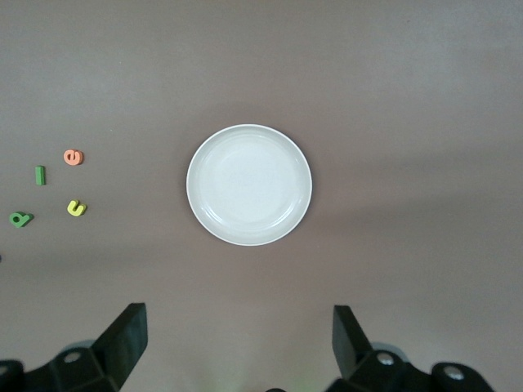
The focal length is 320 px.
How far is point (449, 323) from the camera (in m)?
0.596
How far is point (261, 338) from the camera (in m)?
0.604
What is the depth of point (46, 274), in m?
0.566
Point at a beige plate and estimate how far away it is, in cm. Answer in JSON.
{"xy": [248, 184], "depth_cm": 52.1}
